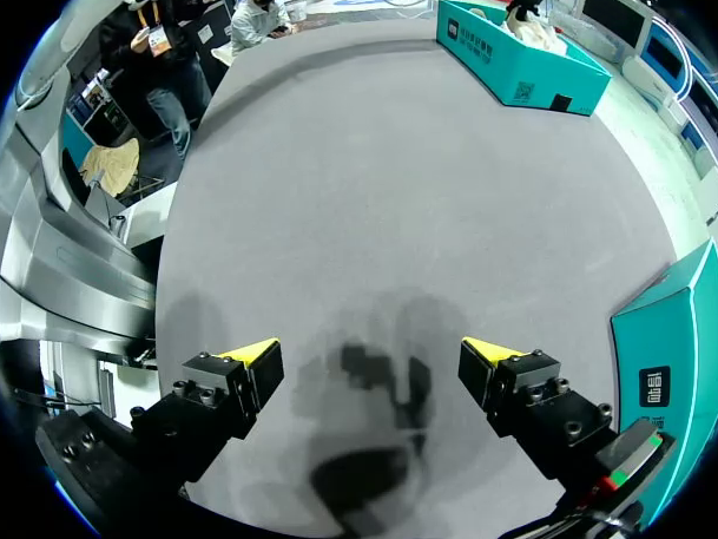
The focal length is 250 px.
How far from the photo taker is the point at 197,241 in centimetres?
30.2

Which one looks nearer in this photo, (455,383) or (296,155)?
(455,383)

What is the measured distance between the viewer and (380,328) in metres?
0.241

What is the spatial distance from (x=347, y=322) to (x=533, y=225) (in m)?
0.252

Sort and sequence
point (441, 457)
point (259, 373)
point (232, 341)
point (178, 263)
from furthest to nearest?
point (178, 263) > point (232, 341) > point (441, 457) > point (259, 373)

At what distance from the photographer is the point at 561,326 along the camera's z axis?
0.693ft

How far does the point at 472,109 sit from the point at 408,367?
0.409 m

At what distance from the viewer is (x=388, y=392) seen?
22.0cm

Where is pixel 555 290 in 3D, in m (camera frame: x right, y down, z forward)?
(0.229, 0.029, 0.225)

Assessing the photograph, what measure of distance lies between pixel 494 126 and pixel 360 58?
0.356m

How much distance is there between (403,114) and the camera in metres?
0.335

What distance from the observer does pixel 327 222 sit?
28.6 centimetres

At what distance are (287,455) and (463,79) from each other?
0.670 metres

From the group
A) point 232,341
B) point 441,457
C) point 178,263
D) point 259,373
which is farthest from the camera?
point 178,263

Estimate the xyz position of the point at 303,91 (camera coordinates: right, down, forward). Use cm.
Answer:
(-11.4, -34.6, 39.1)

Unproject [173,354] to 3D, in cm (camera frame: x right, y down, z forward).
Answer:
(-24.7, 11.7, 25.2)

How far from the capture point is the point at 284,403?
0.225 metres

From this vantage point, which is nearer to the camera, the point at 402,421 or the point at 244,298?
the point at 402,421

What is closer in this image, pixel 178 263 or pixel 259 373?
pixel 259 373

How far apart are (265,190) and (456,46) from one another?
1.792 feet

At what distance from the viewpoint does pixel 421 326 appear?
0.777 ft

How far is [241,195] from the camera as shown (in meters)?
0.317

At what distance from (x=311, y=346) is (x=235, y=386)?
0.176m
